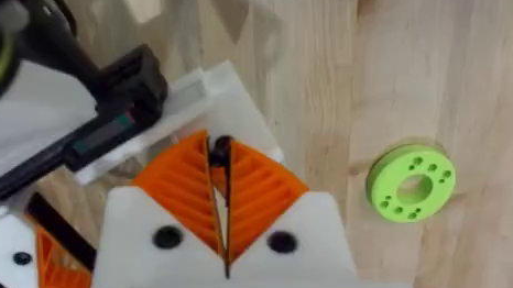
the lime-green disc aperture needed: 88mm
